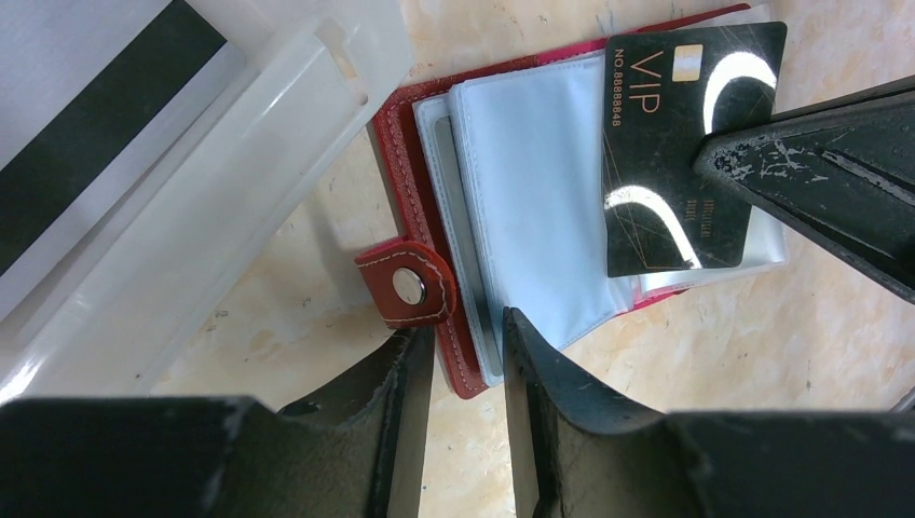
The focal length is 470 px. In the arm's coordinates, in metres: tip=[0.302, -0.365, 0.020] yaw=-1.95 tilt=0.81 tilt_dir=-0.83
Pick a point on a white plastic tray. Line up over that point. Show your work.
White plastic tray: at (247, 140)
Spot straight below the gripper: (464, 318)
Offset right in the picture ≈ -0.060 m
Offset up in the picture ≈ 0.050 m
Picture right, in the arm's axes = (cos(yaw), sin(yaw)) = (cos(-1.95), sin(-1.95)) = (-0.370, -0.929)
Picture up, in the arm's axes = (-sin(yaw), cos(yaw)) = (0.929, -0.370)
Move = offset right × picture right + offset up × picture up = -0.060 × (-0.370, -0.929) + 0.050 × (0.929, -0.370) = (0.069, 0.037) m
Goal = tip + move = (0.302, -0.365) + (0.069, 0.037) = (0.371, -0.328) m
Distance to move = √(0.069² + 0.037²) = 0.078 m
Lined up already (within 0.02 m)? 0.078 ≥ 0.02, so no
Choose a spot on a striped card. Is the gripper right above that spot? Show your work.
Striped card: at (86, 140)
Spot straight below the gripper: (464, 318)
Offset right in the picture ≈ -0.093 m
Offset up in the picture ≈ 0.052 m
Picture right, in the arm's axes = (cos(yaw), sin(yaw)) = (cos(-1.95), sin(-1.95)) = (-0.370, -0.929)
Picture up, in the arm's axes = (-sin(yaw), cos(yaw)) = (0.929, -0.370)
Move = offset right × picture right + offset up × picture up = -0.093 × (-0.370, -0.929) + 0.052 × (0.929, -0.370) = (0.083, 0.067) m
Goal = tip + move = (0.302, -0.365) + (0.083, 0.067) = (0.385, -0.298) m
Distance to move = √(0.083² + 0.067²) = 0.107 m
Lined up (within 0.02 m)? 0.107 ≥ 0.02, so no
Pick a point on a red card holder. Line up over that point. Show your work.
Red card holder: at (431, 291)
Spot straight below the gripper: (464, 318)
Offset right in the picture ≈ -0.017 m
Offset up in the picture ≈ 0.014 m
Picture right, in the arm's axes = (cos(yaw), sin(yaw)) = (cos(-1.95), sin(-1.95)) = (-0.370, -0.929)
Picture up, in the arm's axes = (-sin(yaw), cos(yaw)) = (0.929, -0.370)
Move = offset right × picture right + offset up × picture up = -0.017 × (-0.370, -0.929) + 0.014 × (0.929, -0.370) = (0.019, 0.011) m
Goal = tip + move = (0.302, -0.365) + (0.019, 0.011) = (0.321, -0.354) m
Distance to move = √(0.019² + 0.011²) = 0.022 m
Lined up already (within 0.02 m)? 0.022 ≥ 0.02, so no
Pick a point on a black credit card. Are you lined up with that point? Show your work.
Black credit card: at (680, 151)
Spot straight below the gripper: (464, 318)
Offset right in the picture ≈ 0.077 m
Offset up in the picture ≈ 0.054 m
Picture right, in the arm's axes = (cos(yaw), sin(yaw)) = (cos(-1.95), sin(-1.95)) = (-0.370, -0.929)
Picture up, in the arm's axes = (-sin(yaw), cos(yaw)) = (0.929, -0.370)
Move = offset right × picture right + offset up × picture up = 0.077 × (-0.370, -0.929) + 0.054 × (0.929, -0.370) = (0.022, -0.092) m
Goal = tip + move = (0.302, -0.365) + (0.022, -0.092) = (0.324, -0.457) m
Distance to move = √(0.022² + (-0.092)²) = 0.095 m
Lined up (within 0.02 m)? 0.095 ≥ 0.02, so no
